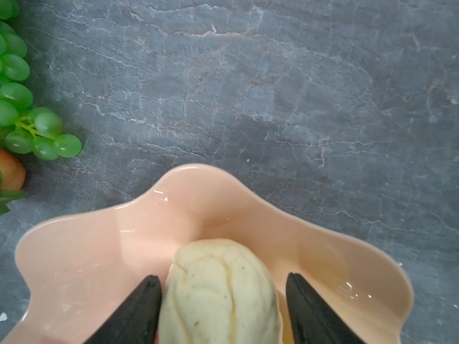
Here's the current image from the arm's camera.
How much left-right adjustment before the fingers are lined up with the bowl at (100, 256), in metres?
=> left: 0.079
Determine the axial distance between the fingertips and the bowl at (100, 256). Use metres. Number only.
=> 0.031
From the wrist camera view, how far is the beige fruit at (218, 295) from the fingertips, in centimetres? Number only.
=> 1.7
